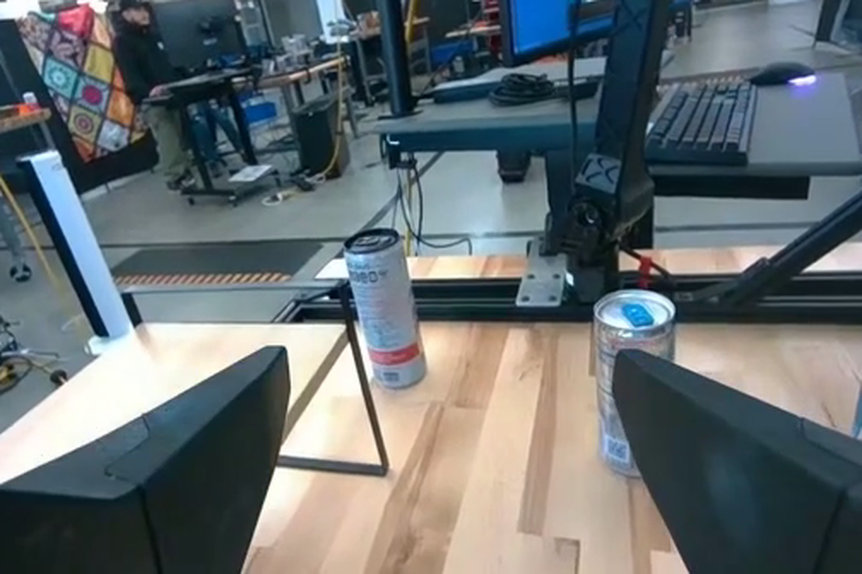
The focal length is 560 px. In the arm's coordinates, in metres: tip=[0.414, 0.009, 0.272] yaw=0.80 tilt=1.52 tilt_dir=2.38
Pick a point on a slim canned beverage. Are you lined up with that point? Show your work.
Slim canned beverage: pixel (633, 311)
Going straight down, the gripper lands: below the picture
Offset right in the picture ≈ 0.128 m
Offset up in the picture ≈ 0.241 m
Picture right, in the arm's axes = (cos(yaw), sin(yaw)) = (cos(0.80), sin(0.80)) = (0.697, 0.717)
Picture up, in the arm's axes = (-sin(yaw), cos(yaw)) = (-0.717, 0.697)
Move = offset right * picture right + offset up * picture up = 0.128 * (0.697, 0.717) + 0.241 * (-0.717, 0.697) = (-0.084, 0.260) m
Goal = tip + move = (0.414, 0.009) + (-0.084, 0.260) = (0.330, 0.269) m
Length of the move = sqrt((-0.084)^2 + 0.260^2) = 0.273 m
Lined up (within 0.02 m)? 0.273 >= 0.02, so no
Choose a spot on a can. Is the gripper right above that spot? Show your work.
Can: pixel (380, 279)
Going straight down, the gripper lands: below the picture
Offset right in the picture ≈ -0.051 m
Offset up in the picture ≈ 0.374 m
Picture right, in the arm's axes = (cos(yaw), sin(yaw)) = (cos(0.80), sin(0.80)) = (0.697, 0.717)
Picture up, in the arm's axes = (-sin(yaw), cos(yaw)) = (-0.717, 0.697)
Move = offset right * picture right + offset up * picture up = -0.051 * (0.697, 0.717) + 0.374 * (-0.717, 0.697) = (-0.304, 0.224) m
Goal = tip + move = (0.414, 0.009) + (-0.304, 0.224) = (0.110, 0.233) m
Length of the move = sqrt((-0.304)^2 + 0.224^2) = 0.378 m
Lined up (within 0.02 m)? 0.378 >= 0.02, so no
